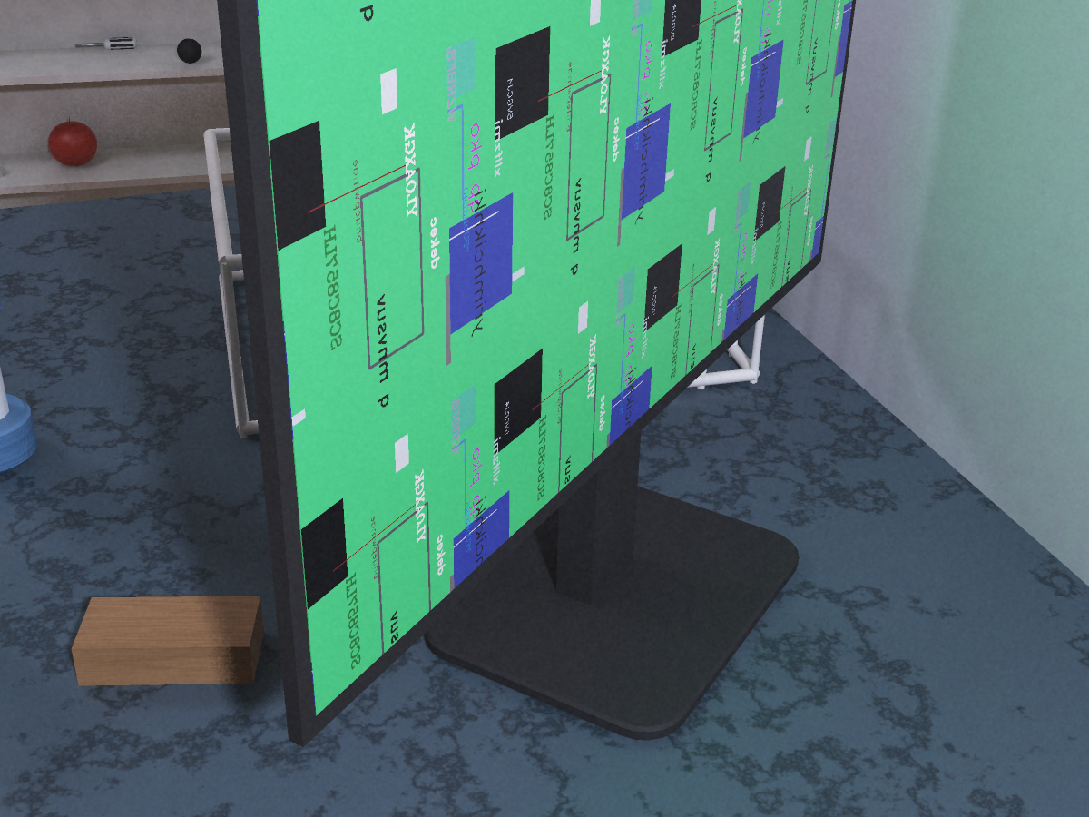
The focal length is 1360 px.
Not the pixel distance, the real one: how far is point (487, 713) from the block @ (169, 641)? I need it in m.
0.186 m
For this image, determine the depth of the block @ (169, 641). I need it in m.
0.773 m
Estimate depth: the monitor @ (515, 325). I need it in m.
0.631 m
